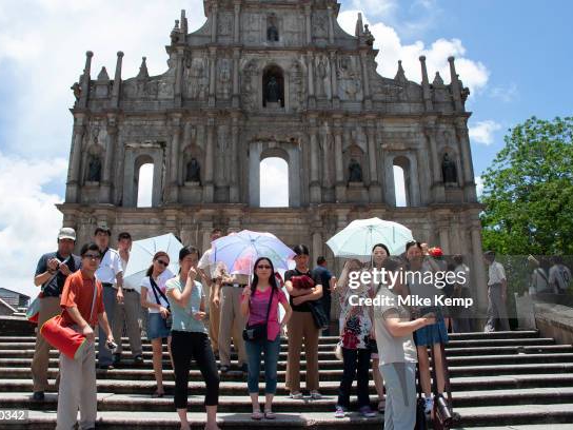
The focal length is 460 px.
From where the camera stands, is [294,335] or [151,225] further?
[151,225]

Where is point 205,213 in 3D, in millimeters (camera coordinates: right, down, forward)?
(-3170, -64, 18117)

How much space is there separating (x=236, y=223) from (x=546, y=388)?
12.9 metres

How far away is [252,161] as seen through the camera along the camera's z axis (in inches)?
786

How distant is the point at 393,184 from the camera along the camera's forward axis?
66.1 feet

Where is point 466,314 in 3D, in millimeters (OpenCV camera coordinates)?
(2192, 1215, 5690)

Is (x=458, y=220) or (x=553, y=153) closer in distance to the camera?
(x=458, y=220)

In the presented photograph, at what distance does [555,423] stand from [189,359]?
14.3 feet

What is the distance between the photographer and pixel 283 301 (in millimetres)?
5317

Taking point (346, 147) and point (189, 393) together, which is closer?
point (189, 393)

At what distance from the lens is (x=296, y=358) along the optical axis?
5.96 metres

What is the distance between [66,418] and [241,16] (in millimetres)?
21190

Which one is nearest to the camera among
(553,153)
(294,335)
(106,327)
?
(106,327)

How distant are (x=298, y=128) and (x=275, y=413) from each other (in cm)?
1604

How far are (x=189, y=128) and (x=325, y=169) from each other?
613cm

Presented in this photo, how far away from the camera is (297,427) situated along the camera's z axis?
503 cm

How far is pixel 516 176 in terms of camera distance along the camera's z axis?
27252 millimetres

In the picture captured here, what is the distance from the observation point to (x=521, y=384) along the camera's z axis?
6.84 meters

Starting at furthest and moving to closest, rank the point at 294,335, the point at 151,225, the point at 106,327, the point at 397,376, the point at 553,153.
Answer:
the point at 553,153, the point at 151,225, the point at 294,335, the point at 106,327, the point at 397,376

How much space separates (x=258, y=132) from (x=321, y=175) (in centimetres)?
344

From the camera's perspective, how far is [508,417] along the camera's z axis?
213 inches

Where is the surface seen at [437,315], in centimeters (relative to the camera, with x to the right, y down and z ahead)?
(150, 100, 463)

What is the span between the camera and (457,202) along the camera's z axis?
1932 cm
